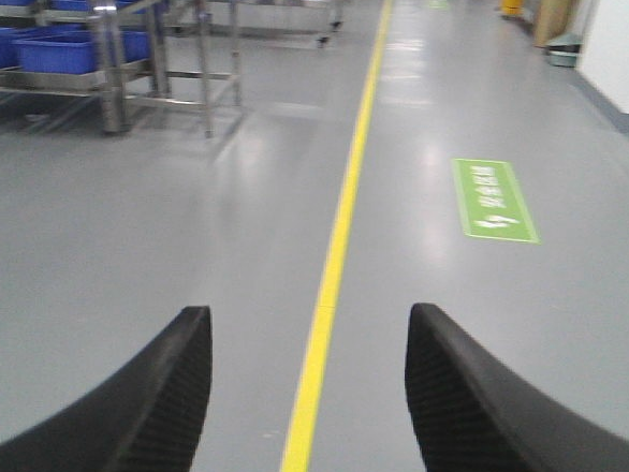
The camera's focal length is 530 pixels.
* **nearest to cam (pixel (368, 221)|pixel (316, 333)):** pixel (316, 333)
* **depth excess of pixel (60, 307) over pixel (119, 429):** 1.62 m
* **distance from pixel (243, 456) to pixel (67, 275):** 0.97 m
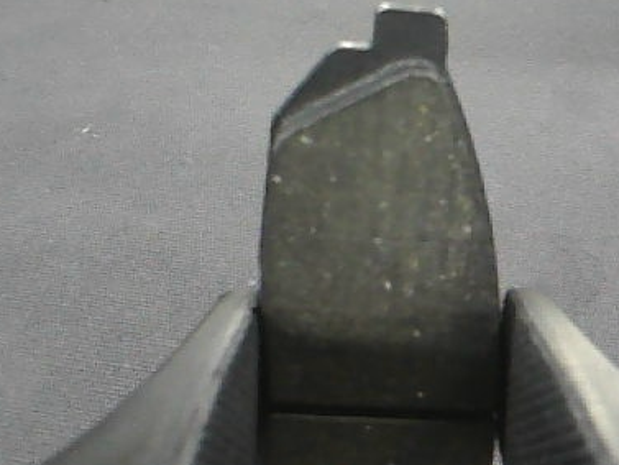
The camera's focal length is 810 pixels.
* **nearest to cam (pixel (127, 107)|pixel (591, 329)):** pixel (591, 329)
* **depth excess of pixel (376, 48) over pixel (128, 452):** 0.04 m
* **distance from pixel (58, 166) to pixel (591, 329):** 0.33 m
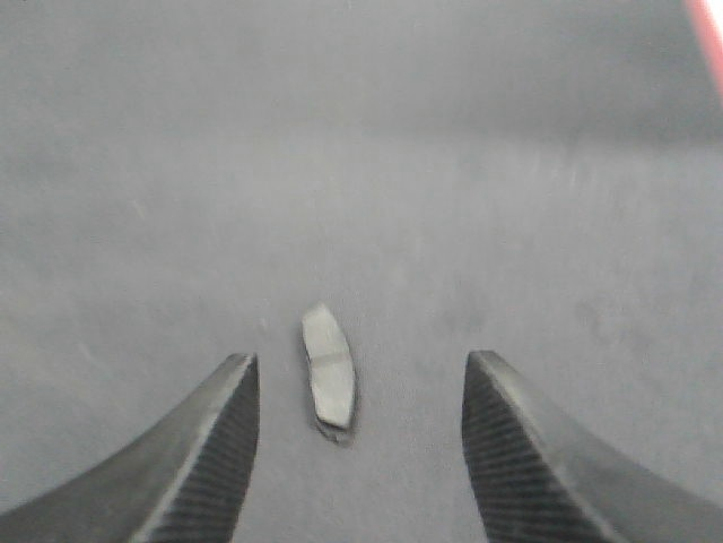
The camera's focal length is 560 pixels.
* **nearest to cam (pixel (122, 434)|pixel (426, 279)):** pixel (122, 434)
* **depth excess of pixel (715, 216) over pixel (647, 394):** 0.10 m
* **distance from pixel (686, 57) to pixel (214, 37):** 0.58 m
